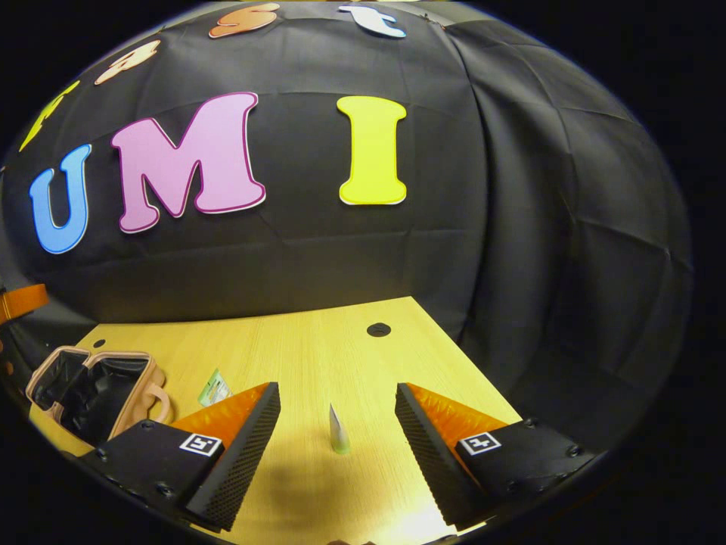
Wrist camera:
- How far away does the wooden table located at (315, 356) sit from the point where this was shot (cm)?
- Estimated at 45.8 cm.
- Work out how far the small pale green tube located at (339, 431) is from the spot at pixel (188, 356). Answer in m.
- About 0.427 m, straight-line.
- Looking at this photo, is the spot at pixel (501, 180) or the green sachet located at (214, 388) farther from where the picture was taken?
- The spot at pixel (501, 180) is farther.
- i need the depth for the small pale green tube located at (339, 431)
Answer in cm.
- 21.3 cm or so.
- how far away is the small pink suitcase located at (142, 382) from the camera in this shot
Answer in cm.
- I'd say 25.3 cm.
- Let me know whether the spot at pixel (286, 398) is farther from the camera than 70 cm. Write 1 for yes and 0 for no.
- 0
